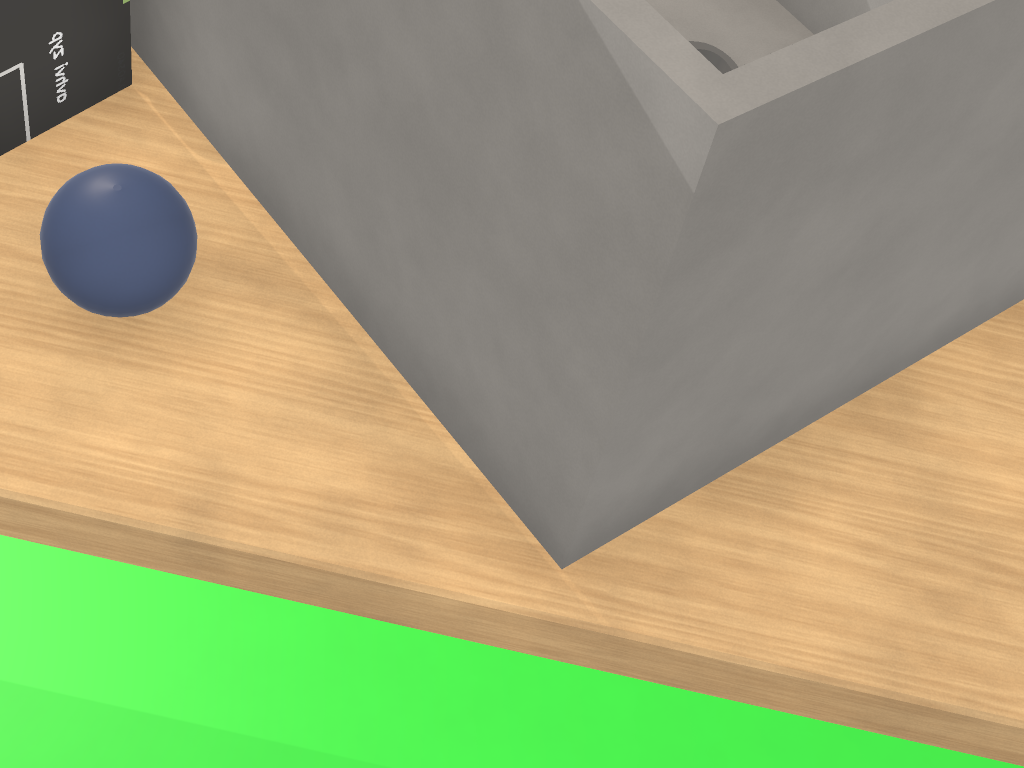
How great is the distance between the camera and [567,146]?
484 mm

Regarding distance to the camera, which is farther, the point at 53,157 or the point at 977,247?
the point at 53,157

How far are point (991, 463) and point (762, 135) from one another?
0.868 ft

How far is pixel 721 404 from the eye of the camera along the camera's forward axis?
576 millimetres

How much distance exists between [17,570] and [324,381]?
95.9 centimetres

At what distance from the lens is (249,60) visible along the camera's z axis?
2.075 feet

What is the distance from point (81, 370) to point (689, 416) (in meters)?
0.23

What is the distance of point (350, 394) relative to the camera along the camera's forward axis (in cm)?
62.9

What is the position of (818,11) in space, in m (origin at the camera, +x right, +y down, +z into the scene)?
(0.145, -0.176, 0.788)

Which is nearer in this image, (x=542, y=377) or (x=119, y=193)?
(x=542, y=377)

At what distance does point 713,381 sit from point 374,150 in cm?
14.2

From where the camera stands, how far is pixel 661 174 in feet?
1.49

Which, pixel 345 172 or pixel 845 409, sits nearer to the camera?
pixel 345 172

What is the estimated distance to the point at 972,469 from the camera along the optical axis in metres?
0.66

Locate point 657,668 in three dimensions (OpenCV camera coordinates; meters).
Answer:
(0.052, 0.102, 0.599)

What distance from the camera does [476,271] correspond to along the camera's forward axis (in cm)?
55.8

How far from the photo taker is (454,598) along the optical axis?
585mm

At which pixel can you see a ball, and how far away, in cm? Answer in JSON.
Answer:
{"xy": [118, 240], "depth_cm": 59.2}
